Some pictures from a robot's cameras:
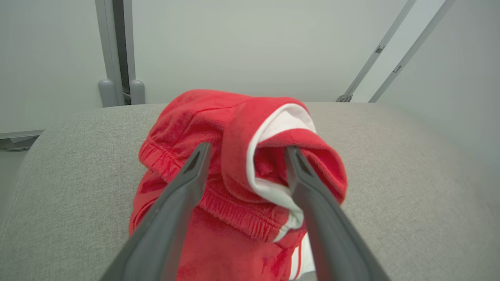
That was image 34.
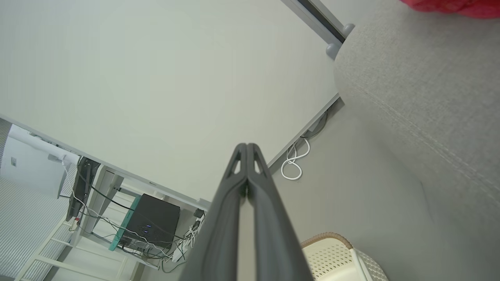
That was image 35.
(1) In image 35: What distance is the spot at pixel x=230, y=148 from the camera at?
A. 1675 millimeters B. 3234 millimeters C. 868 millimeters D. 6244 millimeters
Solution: C
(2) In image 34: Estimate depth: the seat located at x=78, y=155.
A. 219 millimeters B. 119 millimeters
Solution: A
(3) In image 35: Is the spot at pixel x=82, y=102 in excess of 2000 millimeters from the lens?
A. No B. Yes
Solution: A
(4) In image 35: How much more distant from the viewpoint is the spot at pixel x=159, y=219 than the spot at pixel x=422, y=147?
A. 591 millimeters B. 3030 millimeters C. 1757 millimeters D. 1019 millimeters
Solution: C
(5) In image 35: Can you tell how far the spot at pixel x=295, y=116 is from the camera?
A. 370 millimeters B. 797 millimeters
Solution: B
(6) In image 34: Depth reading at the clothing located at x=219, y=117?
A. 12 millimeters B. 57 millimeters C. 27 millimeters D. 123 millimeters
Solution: D
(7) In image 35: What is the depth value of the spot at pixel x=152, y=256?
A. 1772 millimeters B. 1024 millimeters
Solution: A
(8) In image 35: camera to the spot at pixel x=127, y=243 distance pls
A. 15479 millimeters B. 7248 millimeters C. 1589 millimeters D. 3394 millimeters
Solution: C
